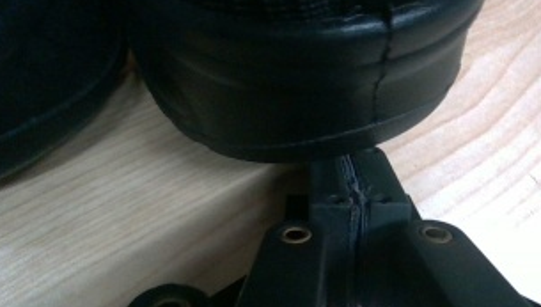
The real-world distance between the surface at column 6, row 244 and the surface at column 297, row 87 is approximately 90 mm.
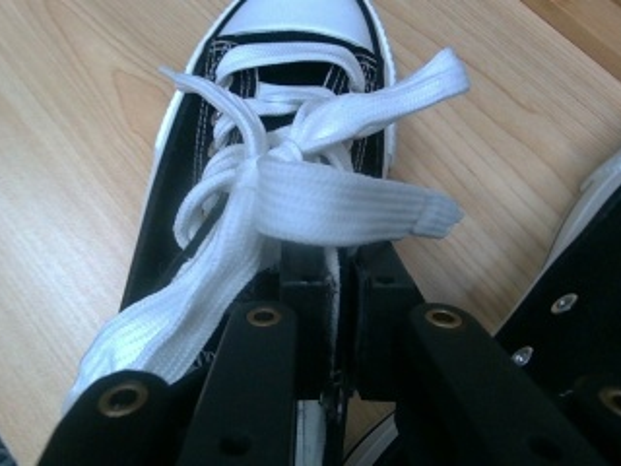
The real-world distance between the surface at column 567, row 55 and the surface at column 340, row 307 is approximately 190 mm.
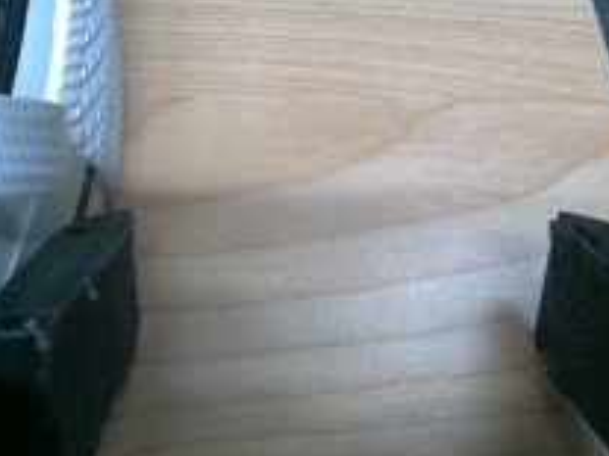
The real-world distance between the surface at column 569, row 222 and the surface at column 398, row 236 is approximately 35 mm.
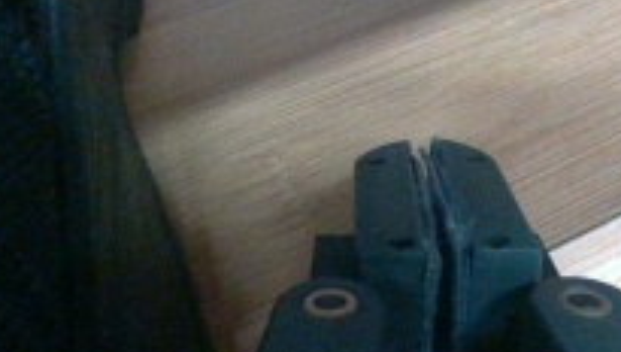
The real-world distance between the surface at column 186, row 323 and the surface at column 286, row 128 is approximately 47 mm.
